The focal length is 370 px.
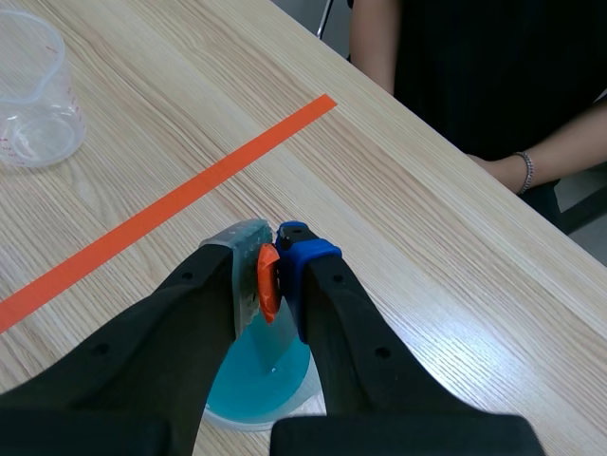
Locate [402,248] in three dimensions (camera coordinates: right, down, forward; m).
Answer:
(0.085, 0.020, 0.340)

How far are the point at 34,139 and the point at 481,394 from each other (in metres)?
0.394

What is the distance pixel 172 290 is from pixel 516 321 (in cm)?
33.3

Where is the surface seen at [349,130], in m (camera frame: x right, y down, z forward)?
(0.043, -0.101, 0.394)

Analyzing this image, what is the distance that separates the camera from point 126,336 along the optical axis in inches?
2.61

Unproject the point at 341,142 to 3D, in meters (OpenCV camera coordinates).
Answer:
(0.034, -0.086, 0.384)

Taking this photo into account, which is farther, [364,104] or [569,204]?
[569,204]

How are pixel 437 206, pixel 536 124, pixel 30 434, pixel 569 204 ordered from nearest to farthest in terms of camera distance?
1. pixel 30 434
2. pixel 437 206
3. pixel 536 124
4. pixel 569 204

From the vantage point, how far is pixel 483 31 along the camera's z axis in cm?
48.3

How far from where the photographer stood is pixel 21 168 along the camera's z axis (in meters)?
0.308

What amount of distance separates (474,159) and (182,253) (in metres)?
0.471

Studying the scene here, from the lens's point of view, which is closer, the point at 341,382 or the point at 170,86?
the point at 341,382

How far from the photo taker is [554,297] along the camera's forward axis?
34.5 cm

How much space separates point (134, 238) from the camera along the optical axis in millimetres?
298

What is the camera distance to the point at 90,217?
11.81 inches

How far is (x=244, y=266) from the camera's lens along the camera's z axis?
0.111 meters

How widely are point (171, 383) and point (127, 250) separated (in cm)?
24.8

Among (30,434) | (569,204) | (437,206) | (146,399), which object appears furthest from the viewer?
(569,204)

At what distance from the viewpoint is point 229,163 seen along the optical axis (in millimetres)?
347

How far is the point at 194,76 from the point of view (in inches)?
15.32

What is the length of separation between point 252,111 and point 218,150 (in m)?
0.061

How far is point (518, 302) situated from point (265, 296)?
30.4 centimetres

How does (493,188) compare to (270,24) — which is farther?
(270,24)
